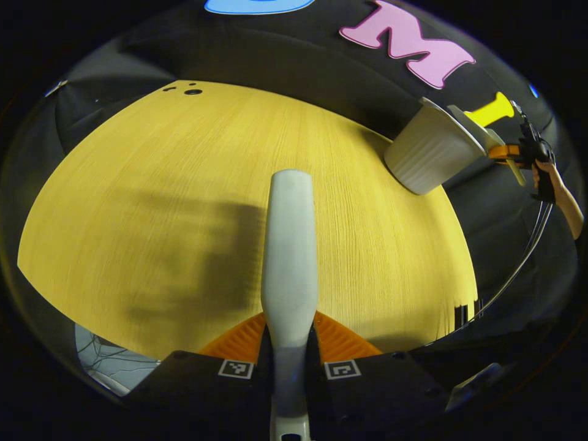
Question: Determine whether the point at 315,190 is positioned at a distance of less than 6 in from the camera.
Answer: No

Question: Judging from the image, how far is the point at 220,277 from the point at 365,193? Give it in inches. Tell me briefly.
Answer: It comes to 12.0 in.

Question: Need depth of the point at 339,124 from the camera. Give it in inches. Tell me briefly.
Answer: I'd say 20.4 in.

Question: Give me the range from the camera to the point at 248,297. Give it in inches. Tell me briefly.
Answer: About 7.4 in.

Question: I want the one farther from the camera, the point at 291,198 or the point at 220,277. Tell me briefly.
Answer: The point at 220,277, by depth.

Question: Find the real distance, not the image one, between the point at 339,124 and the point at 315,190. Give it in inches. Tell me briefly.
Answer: 14.3 in

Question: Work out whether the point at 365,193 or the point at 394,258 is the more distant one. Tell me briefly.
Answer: the point at 365,193

